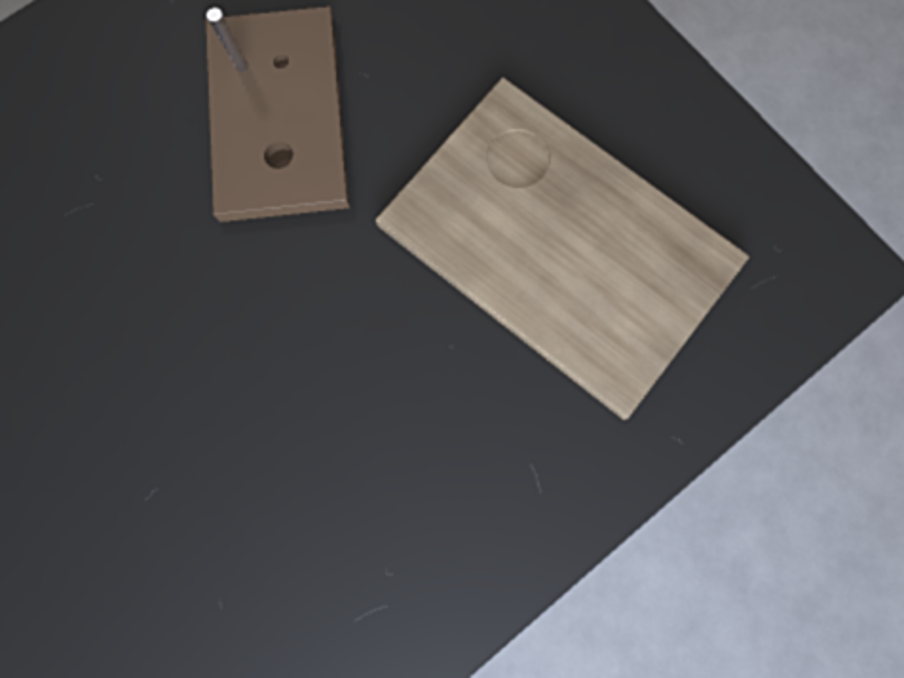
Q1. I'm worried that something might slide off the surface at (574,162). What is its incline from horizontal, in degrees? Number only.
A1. 0

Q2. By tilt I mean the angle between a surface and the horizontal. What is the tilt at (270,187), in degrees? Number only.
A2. 0

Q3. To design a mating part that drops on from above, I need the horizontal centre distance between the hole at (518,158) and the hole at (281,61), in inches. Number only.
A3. 7.4

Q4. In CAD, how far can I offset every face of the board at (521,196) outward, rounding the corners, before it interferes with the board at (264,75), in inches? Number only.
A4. 1.0

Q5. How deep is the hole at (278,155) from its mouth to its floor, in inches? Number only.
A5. 0.5

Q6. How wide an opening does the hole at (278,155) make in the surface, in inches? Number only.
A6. 0.8

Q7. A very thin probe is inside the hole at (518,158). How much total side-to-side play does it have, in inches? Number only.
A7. 1.8

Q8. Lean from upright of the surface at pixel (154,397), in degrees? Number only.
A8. 90

